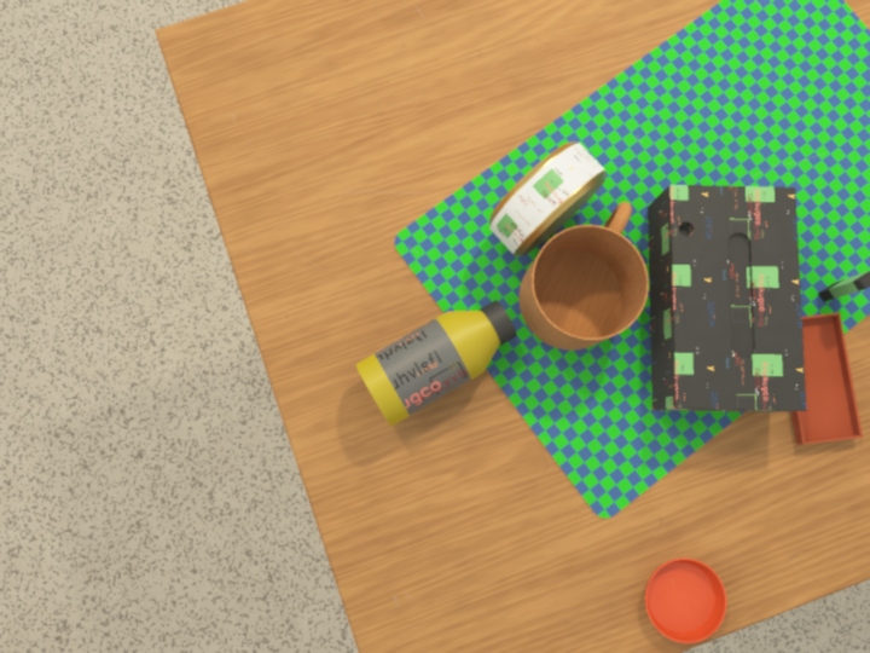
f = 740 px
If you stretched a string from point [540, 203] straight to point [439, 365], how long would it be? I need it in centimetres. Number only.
13
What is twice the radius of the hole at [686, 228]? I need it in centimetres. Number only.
1
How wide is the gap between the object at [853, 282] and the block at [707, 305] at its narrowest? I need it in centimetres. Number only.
4
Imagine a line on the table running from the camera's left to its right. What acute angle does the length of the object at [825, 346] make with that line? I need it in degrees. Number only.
84
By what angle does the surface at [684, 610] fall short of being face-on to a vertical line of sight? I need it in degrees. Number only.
0
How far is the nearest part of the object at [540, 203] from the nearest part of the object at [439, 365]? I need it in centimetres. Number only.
3
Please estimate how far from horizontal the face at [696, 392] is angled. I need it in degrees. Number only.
0
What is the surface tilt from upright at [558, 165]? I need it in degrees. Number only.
79
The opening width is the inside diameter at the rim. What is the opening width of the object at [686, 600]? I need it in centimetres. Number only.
6
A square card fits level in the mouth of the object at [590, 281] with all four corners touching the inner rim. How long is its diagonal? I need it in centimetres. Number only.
8
